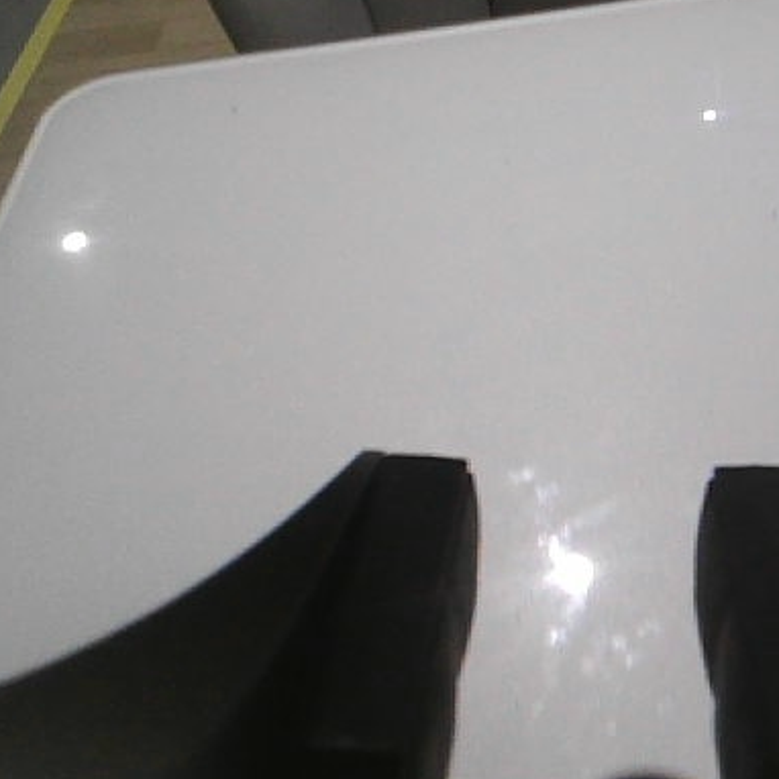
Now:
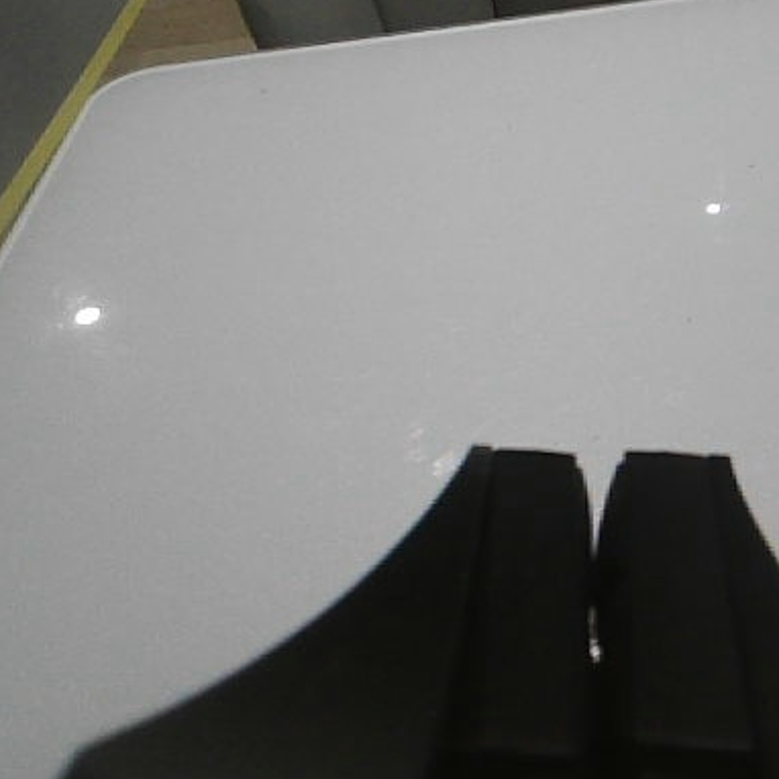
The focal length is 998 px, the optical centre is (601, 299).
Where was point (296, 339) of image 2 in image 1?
[280, 421]
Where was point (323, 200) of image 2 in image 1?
[305, 245]
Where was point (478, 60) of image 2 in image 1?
[469, 68]
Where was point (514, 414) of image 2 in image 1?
[518, 522]
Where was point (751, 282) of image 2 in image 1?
[771, 357]
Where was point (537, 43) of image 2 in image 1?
[533, 48]
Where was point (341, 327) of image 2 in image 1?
[328, 407]
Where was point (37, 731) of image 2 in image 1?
out of view
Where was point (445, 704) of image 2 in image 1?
on the gripper
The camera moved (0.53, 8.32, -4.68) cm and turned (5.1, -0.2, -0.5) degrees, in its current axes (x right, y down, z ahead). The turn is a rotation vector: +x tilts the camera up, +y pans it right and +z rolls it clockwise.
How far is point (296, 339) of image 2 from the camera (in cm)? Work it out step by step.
Same point in image 1: (280, 421)
Lens distortion: small
Corrected for the turn = (280, 421) rotated by (-5.1, 0.2, 0.5) degrees = (278, 509)
Disparity in y = 509 - 339 = 170 px
Pixels from centre = 509 - 299 = 210 px
Depth = (focal length × move down - pixels from centre × move ahead) / disparity = (998 × 8.32 - 210 × (-4.68)) / 170 = (8303.36 - (-982.8)) / 170 = 9286.16 / 170 = 54.6 cm
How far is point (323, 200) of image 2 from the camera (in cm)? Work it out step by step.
Same point in image 1: (305, 245)
Lens distortion: small
Corrected for the turn = (305, 245) rotated by (-5.1, 0.2, 0.5) degrees = (309, 331)
Disparity in y = 331 - 200 = 131 px
Pixels from centre = 331 - 299 = 32 px
Depth = (focal length × move down - pixels from centre × move ahead) / disparity = (998 × 8.32 - 32 × (-4.68)) / 131 = (8303.36 - (-149.76)) / 131 = 8453.12 / 131 = 64.5 cm
